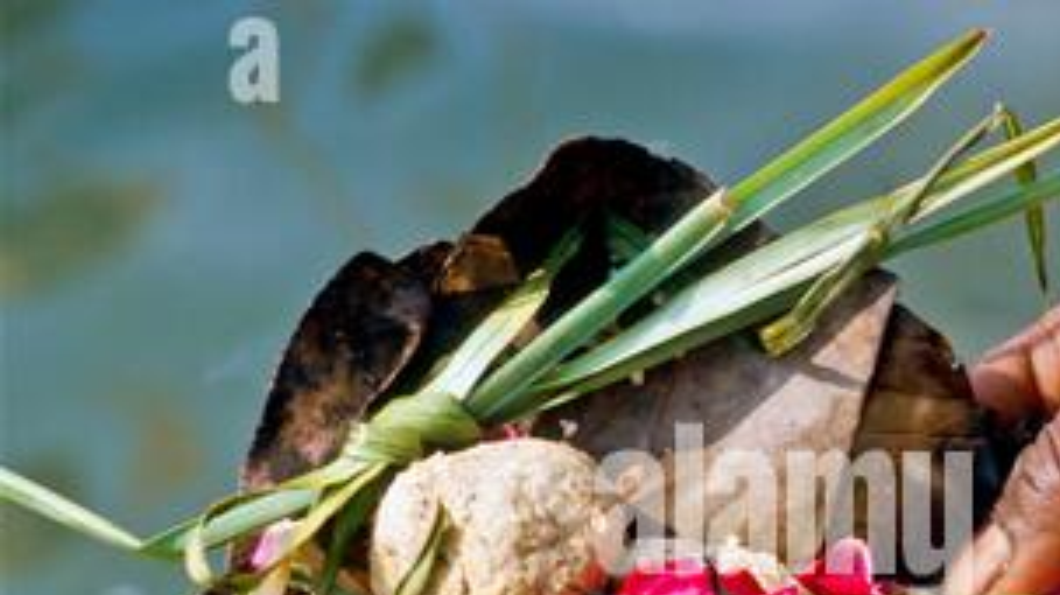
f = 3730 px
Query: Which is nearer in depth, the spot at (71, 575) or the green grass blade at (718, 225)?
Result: the green grass blade at (718, 225)
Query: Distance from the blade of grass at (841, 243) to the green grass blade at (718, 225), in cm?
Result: approx. 2.2 centimeters
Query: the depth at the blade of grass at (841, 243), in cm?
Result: approx. 67.5 centimeters
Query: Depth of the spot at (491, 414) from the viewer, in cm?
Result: approx. 66.3 centimeters
